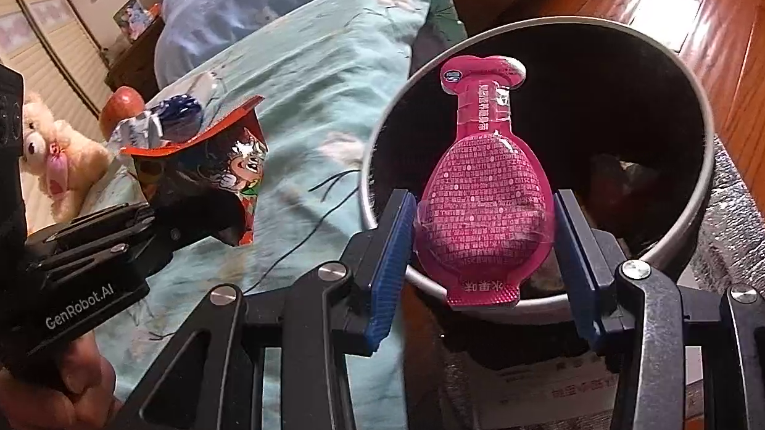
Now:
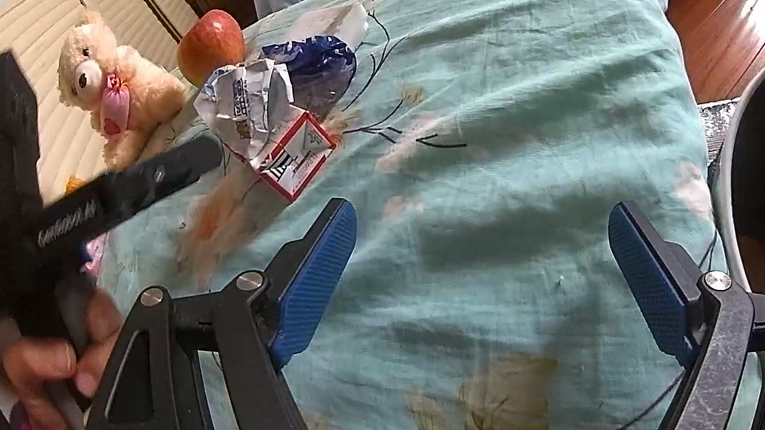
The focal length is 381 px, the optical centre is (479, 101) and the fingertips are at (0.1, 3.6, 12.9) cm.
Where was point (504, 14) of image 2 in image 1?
[281, 64]
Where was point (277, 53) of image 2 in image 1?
[156, 111]
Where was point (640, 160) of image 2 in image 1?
[308, 134]
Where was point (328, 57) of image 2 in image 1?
[184, 108]
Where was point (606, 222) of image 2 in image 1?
[283, 169]
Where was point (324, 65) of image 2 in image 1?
[181, 113]
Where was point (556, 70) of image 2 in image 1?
[290, 93]
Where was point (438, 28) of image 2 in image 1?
[248, 81]
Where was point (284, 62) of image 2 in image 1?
[158, 113]
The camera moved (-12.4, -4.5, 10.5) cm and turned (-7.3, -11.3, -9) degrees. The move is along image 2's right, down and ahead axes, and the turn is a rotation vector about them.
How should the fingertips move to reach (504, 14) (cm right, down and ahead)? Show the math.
Same point in image 1: (281, 64)
Lens distortion: too large to triangulate
Depth by eye ≈ 23.7 cm
Right of the camera = (x - centre x) × depth / focal length = (504 - 479) × 23.7 / 381 = 1.6 cm
Down from the camera = (y - centre y) × depth / focal length = (14 - 101) × 23.7 / 381 = -5.4 cm
From the fingertips = (right, down, depth) - fingertips = (1.6, -5.4, 23.7) - (0.1, 3.6, 12.9) = (1.5, -9.0, 10.8) cm
Would the fingertips close on that exact spot? no
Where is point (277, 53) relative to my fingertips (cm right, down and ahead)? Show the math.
Same point in image 1: (156, 111)
Lens distortion: too large to triangulate
Depth by eye ≈ 23.5 cm
Right of the camera ≈ -13.9 cm
Down from the camera ≈ -3.3 cm
From the fingertips = (right, down, depth) - fingertips = (-13.9, -3.3, 23.5) - (0.1, 3.6, 12.9) = (-14.0, -6.9, 10.6) cm
Would the fingertips close on that exact spot? no
